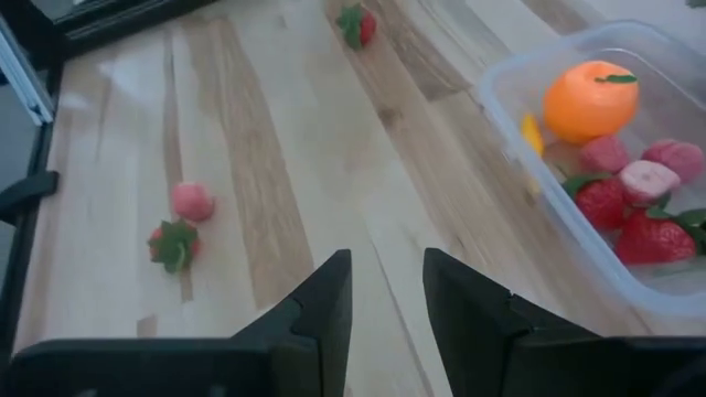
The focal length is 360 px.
Q1. Can the hand, opened 2 inches, get around the red toy strawberry at (174, 243)? Yes or no?
A1. yes

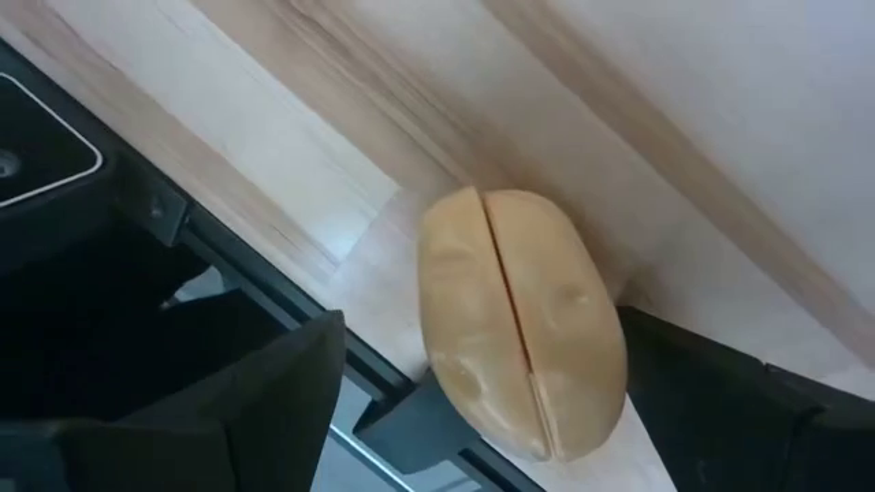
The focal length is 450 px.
Q2. Can the hand, opened 2 inches, get around the tan toy potato? Yes or no?
A2. yes

